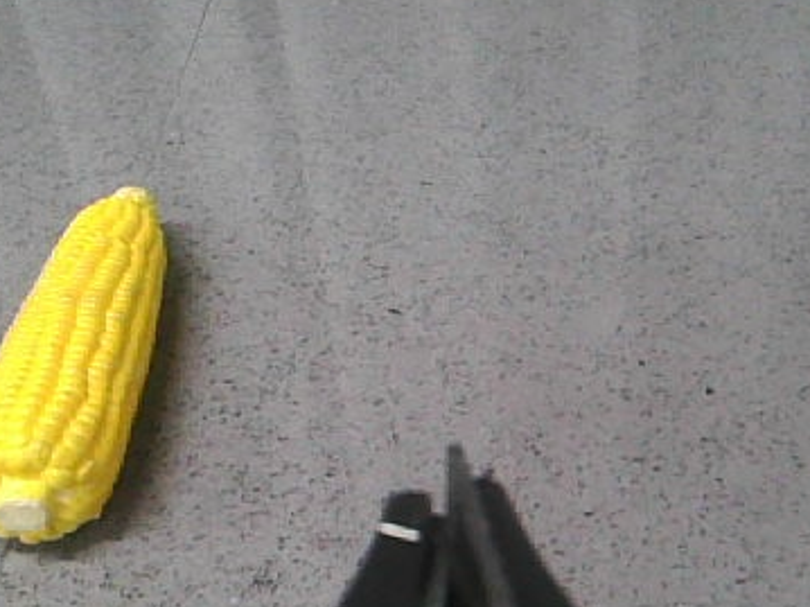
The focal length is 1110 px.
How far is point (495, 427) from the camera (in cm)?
38.9
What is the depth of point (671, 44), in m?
0.623
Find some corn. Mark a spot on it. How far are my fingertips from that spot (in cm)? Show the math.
Where the fingertips would meet: at (459, 574), depth ≈ 11.7 cm
Corn: at (39, 447), depth ≈ 33.3 cm
Forward = object depth - fingertip depth = 33.3 - 11.7 = 21.6 cm
Right of the fingertips ≈ -12.0 cm
Down from the fingertips ≈ 2.1 cm
Total distance = sqrt(forward^2 + right^2 + down^2) = sqrt(21.6^2 + (-12.0)^2 + 2.1^2) = 24.8 cm
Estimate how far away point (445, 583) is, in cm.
9.2
